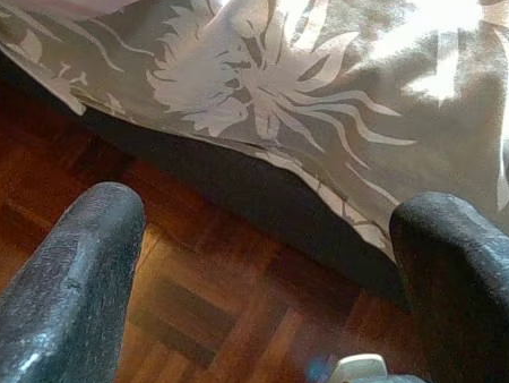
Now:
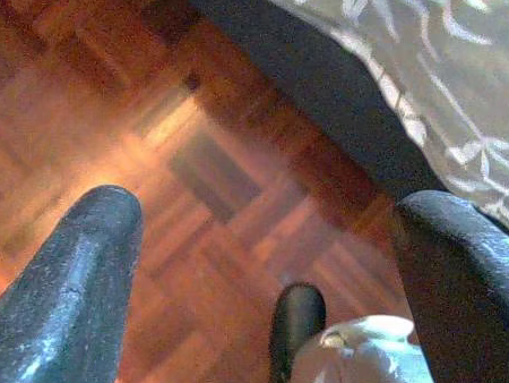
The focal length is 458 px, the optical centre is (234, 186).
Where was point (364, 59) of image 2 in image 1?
[297, 174]
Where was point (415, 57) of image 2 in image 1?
[345, 166]
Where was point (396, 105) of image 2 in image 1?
[343, 213]
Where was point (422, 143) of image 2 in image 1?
[383, 246]
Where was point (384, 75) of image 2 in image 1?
[321, 186]
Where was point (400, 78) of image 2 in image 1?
[338, 187]
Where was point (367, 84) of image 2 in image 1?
[308, 196]
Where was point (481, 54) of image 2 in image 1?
[408, 155]
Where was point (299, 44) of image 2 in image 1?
[229, 171]
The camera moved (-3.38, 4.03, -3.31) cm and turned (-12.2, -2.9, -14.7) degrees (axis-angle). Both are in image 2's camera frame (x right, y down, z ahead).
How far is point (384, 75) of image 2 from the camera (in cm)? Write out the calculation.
Match in image 1: (321, 186)
Lens distortion: small
Without the rotation = (321, 186) rotated by (12.2, 2.9, 14.7) degrees = (357, 114)
Shift in y = 114 - 75 = 39 px
Pixels from centre = 114 - 186 = -72 px
Depth = (focal length × move down - pixels from centre × move ahead) / shift = (458 × 4.03 - (-72) × (-3.31)) / 39 = (1845.74 - 238.32) / 39 = 1607.42 / 39 = 41.2 cm
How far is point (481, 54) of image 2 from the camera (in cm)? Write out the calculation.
Match in image 1: (408, 155)
Lens distortion: small
Without the rotation = (408, 155) rotated by (12.2, 2.9, 14.7) degrees = (455, 105)
Shift in y = 105 - 54 = 51 px
Pixels from centre = 105 - 186 = -81 px
Depth = (focal length × move down - pixels from centre × move ahead) / shift = (458 × 4.03 - (-81) × (-3.31)) / 51 = (1845.74 - 268.11) / 51 = 1577.63 / 51 = 30.9 cm
